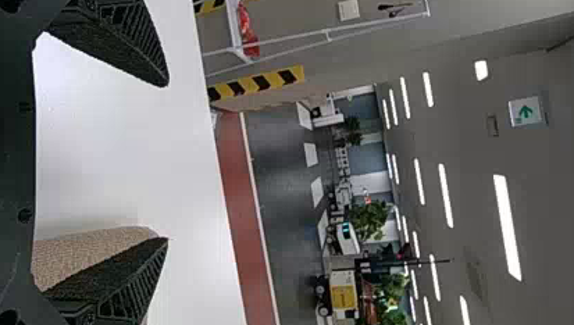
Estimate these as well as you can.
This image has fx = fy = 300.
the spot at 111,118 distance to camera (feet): 1.0
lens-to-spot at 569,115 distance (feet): 7.6
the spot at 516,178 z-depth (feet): 10.7
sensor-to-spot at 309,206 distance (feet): 20.2
